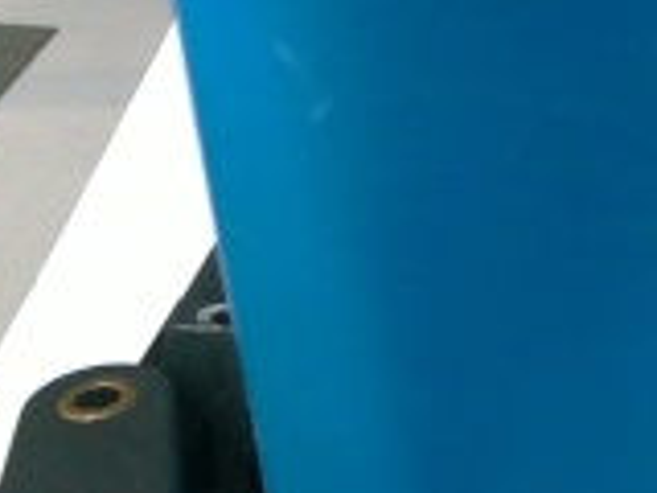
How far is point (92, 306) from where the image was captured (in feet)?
0.796

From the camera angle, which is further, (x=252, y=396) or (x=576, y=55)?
(x=252, y=396)

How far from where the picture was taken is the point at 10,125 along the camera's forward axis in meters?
1.615

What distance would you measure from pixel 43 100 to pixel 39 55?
167 mm

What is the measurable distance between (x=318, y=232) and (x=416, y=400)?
0.012m

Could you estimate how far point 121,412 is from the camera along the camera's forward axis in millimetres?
78

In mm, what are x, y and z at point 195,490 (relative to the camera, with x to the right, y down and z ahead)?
(-10, 20, 75)

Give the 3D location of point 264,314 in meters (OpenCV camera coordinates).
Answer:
(-0.004, 0.004, 0.054)

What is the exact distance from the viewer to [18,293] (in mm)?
1303

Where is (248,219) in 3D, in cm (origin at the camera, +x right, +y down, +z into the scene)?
(-0.4, -0.2, 5.1)

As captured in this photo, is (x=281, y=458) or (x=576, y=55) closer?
(x=576, y=55)

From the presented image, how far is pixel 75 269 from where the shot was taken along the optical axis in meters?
0.254

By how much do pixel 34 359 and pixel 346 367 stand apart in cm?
19.3

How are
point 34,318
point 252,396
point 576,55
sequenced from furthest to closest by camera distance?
point 34,318, point 252,396, point 576,55

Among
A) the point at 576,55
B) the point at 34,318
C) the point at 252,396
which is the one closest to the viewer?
the point at 576,55

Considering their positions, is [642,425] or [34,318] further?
[34,318]

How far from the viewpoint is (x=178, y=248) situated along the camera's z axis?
0.843ft

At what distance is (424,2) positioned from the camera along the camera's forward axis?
38 millimetres

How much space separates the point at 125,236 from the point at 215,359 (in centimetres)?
17.9

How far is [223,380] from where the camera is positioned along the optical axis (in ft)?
0.288

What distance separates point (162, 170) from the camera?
0.933ft
